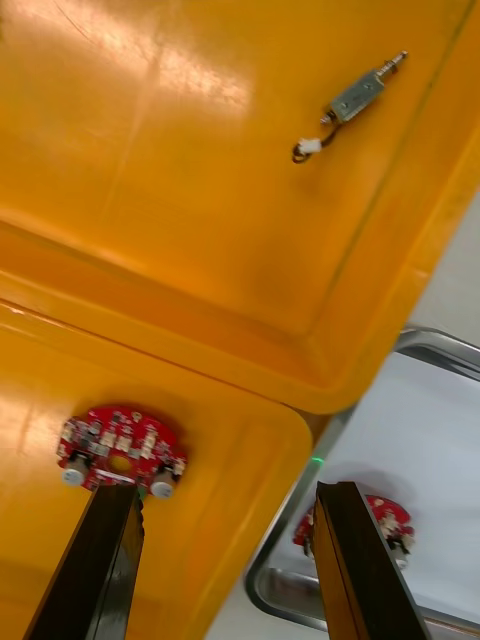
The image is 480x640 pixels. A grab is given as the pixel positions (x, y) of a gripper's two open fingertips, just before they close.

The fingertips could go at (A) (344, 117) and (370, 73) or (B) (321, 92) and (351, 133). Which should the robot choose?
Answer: B

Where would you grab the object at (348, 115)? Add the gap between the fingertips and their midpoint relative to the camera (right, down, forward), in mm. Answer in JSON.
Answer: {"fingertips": [[328, 77], [364, 130]], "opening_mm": 36, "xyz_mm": [68, -120, 227]}

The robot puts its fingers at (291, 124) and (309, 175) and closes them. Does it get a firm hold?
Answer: Yes

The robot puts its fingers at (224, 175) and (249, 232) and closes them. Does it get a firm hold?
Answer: No

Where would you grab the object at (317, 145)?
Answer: [[289, 124], [317, 175]]

